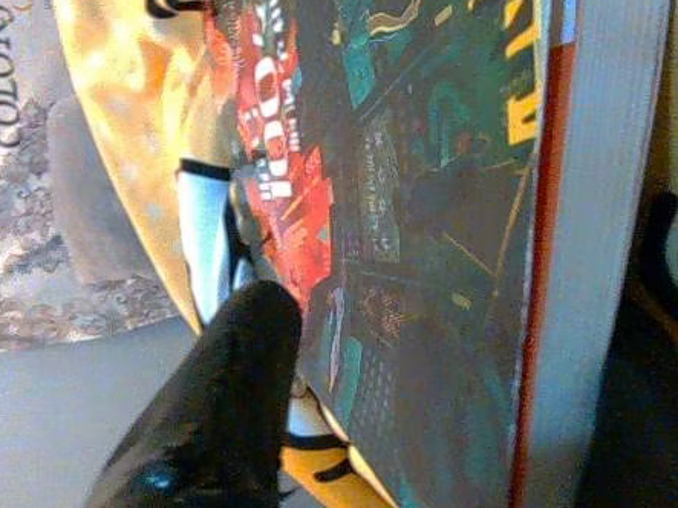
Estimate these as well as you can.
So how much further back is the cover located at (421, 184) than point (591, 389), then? 2.6 cm
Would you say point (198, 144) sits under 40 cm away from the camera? yep
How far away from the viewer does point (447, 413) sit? 9.7 cm
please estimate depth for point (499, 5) 7.0 cm
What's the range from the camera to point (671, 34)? 6.8 cm
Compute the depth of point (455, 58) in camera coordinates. 8.0 cm
